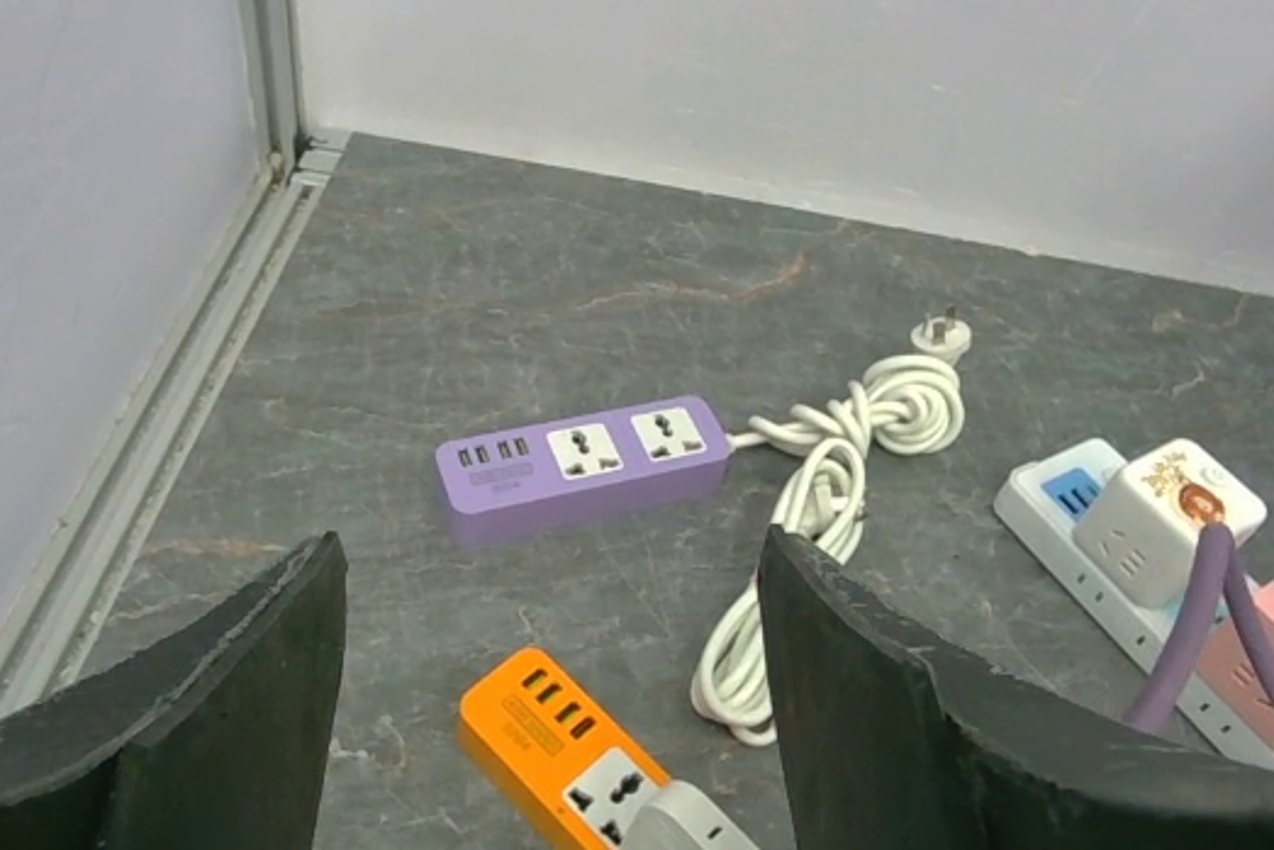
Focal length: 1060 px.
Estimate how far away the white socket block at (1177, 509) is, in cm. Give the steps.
True size ≈ 7.7 cm
Endpoints: (1109, 578), (1221, 466)
Size in the image = √((1221 − 1109)² + (578 − 466)²) = 158 px
Distance from the camera = focal length × true size ÷ size in the image = 1060 × 7.7 ÷ 158 = 51.7 cm
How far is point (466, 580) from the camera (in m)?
0.540
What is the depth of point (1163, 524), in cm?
50.6
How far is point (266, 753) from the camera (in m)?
0.105
